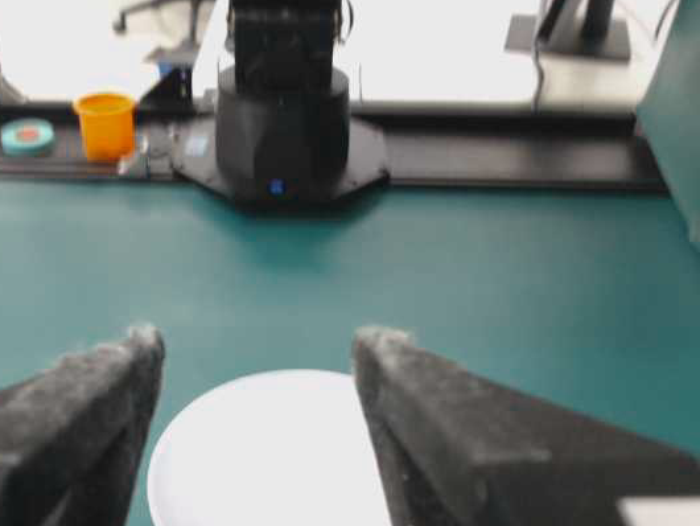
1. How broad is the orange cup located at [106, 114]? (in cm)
Around 5.0 centimetres, I'd say.
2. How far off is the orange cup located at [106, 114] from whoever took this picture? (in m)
Close to 0.810 metres.
